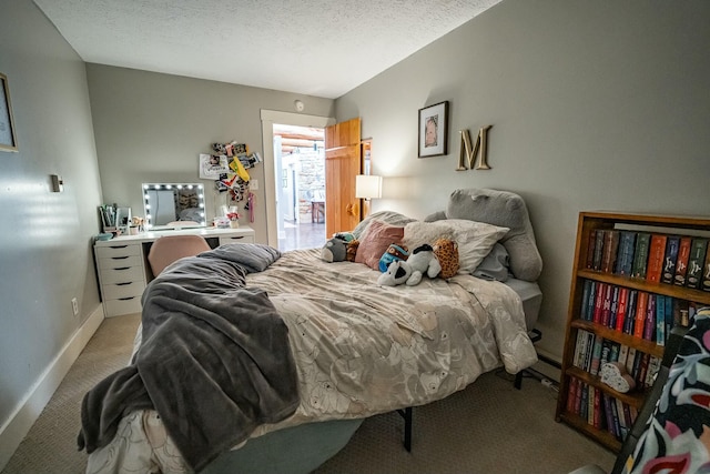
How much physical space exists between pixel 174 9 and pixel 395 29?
5.27 ft

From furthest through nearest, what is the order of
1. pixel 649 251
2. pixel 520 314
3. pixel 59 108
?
pixel 59 108 → pixel 520 314 → pixel 649 251

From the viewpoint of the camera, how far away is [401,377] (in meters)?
1.23

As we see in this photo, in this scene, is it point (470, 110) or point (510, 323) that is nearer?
point (510, 323)

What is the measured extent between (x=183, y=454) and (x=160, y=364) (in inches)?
10.4

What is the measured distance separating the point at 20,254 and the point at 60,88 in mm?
1521

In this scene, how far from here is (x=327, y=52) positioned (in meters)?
2.77

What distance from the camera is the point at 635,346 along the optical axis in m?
1.27

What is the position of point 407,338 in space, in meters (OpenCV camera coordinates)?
(0.23, 0.43, 1.28)

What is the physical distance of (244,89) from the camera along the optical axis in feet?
12.1

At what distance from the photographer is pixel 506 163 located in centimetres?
209

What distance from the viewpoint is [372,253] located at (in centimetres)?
214

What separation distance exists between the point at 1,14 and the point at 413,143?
9.26 ft

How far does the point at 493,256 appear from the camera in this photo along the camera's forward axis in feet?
6.06

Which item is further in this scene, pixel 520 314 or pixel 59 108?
pixel 59 108

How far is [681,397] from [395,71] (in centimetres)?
317

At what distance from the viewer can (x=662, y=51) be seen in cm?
138

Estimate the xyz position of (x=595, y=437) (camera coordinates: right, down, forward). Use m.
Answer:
(1.15, 0.96, 1.43)

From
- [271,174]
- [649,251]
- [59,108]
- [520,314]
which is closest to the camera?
[649,251]

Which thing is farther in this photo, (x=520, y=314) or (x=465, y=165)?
(x=465, y=165)

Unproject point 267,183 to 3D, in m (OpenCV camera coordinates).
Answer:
(-1.16, -0.71, 3.97)

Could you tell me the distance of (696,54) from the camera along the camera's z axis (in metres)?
1.29

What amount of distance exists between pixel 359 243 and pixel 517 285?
111cm
